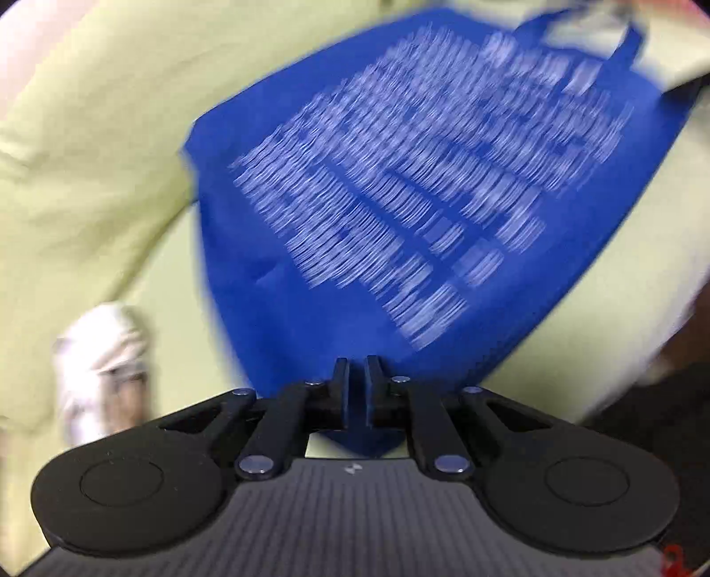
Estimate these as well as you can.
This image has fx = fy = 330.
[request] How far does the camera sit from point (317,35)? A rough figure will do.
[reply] 372 mm
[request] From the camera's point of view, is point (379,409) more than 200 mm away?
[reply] No
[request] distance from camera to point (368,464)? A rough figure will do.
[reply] 61 mm
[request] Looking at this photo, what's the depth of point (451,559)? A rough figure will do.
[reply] 37 mm
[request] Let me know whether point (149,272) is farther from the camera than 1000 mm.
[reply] No
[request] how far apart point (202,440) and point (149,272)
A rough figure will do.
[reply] 503 mm
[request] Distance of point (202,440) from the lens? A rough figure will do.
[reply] 65 mm
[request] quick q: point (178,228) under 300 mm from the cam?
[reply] No
